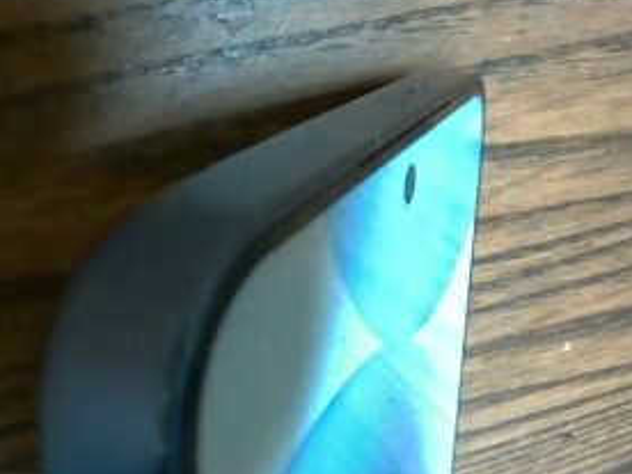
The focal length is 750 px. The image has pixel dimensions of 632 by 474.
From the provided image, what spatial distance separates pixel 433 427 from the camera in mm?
97

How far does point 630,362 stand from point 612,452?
0.019 m

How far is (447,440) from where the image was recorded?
0.103 metres

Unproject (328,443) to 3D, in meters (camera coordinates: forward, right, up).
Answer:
(0.069, 0.001, -0.019)

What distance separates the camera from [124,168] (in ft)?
0.281

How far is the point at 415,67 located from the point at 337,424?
0.048 meters

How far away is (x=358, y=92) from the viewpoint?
93 millimetres

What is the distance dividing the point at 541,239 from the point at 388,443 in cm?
4.5

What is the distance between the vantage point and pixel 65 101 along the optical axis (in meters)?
0.081

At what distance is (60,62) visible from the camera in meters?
0.080

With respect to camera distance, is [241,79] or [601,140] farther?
[601,140]

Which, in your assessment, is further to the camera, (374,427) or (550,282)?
(550,282)

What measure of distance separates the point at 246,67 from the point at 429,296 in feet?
0.114

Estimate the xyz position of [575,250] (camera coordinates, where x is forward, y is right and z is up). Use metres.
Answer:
(0.115, 0.040, -0.002)

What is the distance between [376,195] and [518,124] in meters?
0.039

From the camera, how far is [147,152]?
86 mm

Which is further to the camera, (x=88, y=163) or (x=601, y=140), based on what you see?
(x=601, y=140)

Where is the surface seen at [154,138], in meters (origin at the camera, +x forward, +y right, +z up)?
(0.086, -0.018, 0.011)

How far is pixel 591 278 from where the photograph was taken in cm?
11.8

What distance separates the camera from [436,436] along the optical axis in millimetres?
99

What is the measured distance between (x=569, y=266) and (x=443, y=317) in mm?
31
